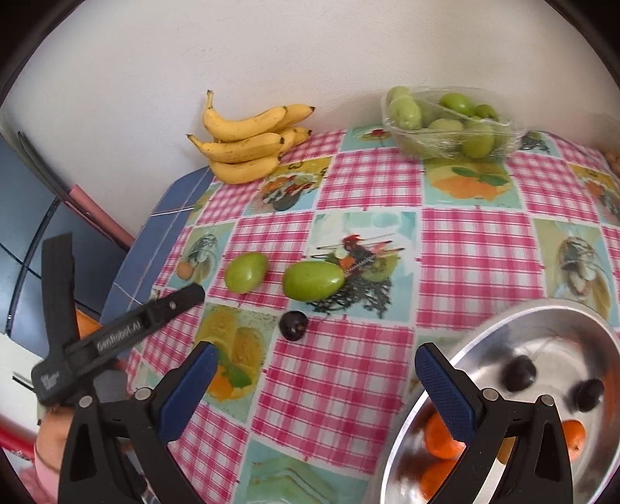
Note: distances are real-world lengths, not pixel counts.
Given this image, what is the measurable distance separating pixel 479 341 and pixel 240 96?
1.648ft

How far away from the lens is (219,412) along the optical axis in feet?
0.66

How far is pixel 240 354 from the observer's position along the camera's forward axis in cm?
22.7

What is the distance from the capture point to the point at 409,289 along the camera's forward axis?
192mm

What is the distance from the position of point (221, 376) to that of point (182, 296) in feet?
0.37

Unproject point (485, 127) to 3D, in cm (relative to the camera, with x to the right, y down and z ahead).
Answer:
(19.5, -16.7, 18.0)

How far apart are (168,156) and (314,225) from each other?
1.864 ft

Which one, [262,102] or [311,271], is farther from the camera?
[262,102]

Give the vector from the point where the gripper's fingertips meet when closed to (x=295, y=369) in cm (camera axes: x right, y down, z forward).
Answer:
(-1.8, 4.8, 6.9)

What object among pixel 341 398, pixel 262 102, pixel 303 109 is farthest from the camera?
pixel 262 102

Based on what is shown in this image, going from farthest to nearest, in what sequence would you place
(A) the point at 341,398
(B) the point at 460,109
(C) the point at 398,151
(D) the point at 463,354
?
(C) the point at 398,151, (B) the point at 460,109, (A) the point at 341,398, (D) the point at 463,354

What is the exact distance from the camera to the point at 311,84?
0.30m

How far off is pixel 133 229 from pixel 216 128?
117.1cm

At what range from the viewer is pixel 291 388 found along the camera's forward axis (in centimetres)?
19.1

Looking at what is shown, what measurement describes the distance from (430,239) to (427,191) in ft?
0.20

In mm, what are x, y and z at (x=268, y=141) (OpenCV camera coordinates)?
(-69, -197, 312)

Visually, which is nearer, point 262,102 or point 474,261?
point 474,261

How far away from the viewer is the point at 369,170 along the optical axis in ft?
0.92

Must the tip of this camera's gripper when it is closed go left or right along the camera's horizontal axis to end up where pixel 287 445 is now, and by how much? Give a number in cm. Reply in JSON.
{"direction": "left", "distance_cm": 2.4}

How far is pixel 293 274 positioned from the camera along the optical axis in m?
0.21

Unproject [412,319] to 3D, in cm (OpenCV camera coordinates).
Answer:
(7.9, 3.7, 17.9)

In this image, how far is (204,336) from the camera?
258mm

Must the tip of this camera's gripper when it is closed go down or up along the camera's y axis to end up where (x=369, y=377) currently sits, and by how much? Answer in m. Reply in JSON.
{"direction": "down", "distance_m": 0.045}

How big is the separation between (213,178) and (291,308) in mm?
406

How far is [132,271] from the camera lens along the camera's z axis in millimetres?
446

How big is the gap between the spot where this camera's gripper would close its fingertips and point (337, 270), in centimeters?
8.5

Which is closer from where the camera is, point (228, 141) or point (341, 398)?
point (341, 398)
